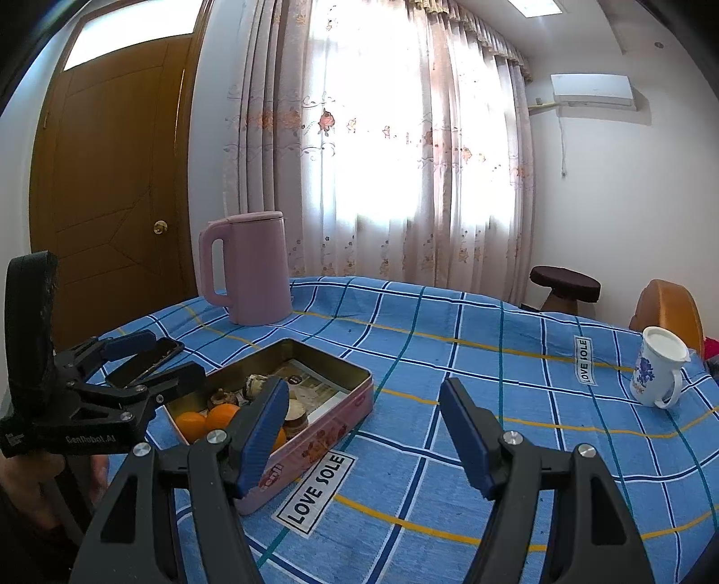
(1) At what distance from the camera does the tin at column 333, row 413 appear?
1. 15.9cm
2. 23.8cm
Solution: 2
(2) Point column 241, row 117 and point column 299, row 89: distance?
1. 29.3cm
2. 15.2cm
Solution: 1
(3) Which would the camera see as farther away: point column 299, row 89 or point column 421, row 113?
1. point column 421, row 113
2. point column 299, row 89
Solution: 1
(4) I'd like the distance from the camera to point column 216, row 196.
1. 51.5cm
2. 155.9cm
3. 89.6cm
4. 29.6cm
Solution: 3
(5) Quick check: how far is the tin at column 333, row 413 from point column 545, row 183?
1. 46.2cm
2. 149.8cm
3. 83.2cm
4. 269.7cm
Solution: 4
(6) Of the two, point column 383, row 359 and point column 129, row 316, which is closest to the camera?
1. point column 129, row 316
2. point column 383, row 359
Solution: 2
(7) Is point column 545, row 183 more in the foreground than point column 241, row 117?
1. No
2. Yes
Solution: 1
